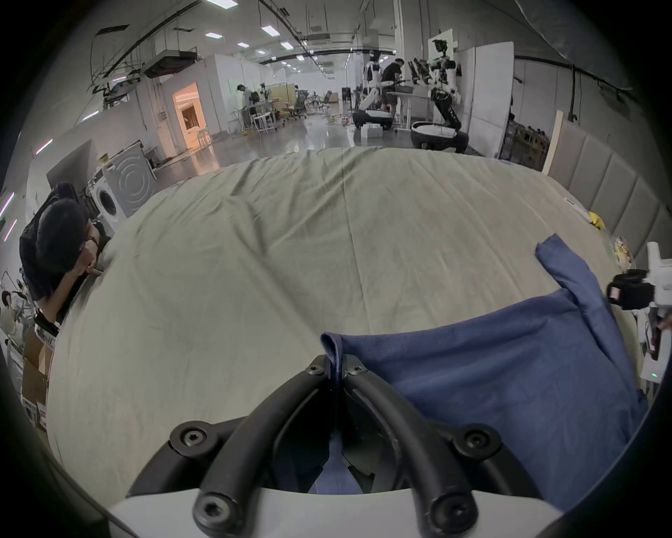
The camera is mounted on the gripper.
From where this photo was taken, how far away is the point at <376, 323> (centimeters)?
Depth: 19.4 centimeters.

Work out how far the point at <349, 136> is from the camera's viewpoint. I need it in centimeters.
The depth is 283.8 centimeters.

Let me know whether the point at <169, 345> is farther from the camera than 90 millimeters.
Yes.

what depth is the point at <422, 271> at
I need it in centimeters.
23.4 centimeters, roughly.

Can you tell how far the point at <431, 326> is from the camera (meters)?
Its depth is about 0.185 meters.

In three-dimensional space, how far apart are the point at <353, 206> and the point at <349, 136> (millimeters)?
Somewhere around 3280 millimeters.

